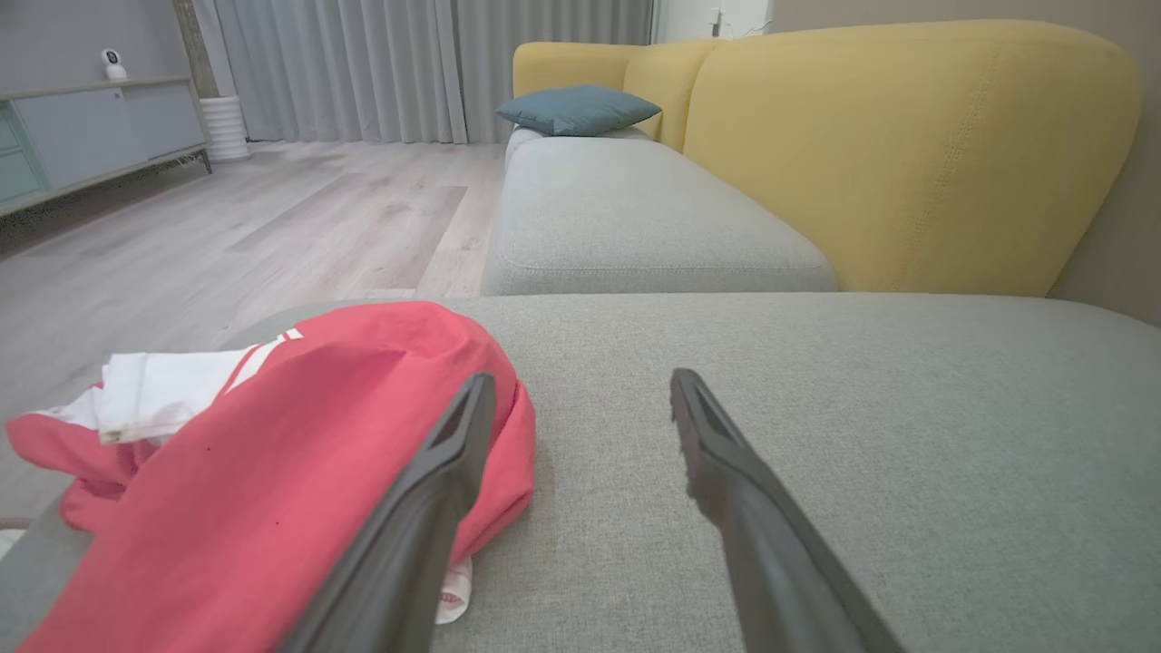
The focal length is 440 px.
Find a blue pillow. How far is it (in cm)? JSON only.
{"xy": [578, 110], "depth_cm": 157.4}
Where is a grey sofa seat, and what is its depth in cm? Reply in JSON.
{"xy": [949, 415], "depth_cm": 31.0}
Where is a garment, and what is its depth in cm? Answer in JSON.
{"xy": [223, 513], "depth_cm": 17.6}
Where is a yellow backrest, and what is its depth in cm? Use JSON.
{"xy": [925, 139], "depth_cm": 58.0}
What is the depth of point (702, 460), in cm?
8.2
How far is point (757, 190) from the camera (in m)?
1.024
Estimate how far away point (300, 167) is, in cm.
257.5
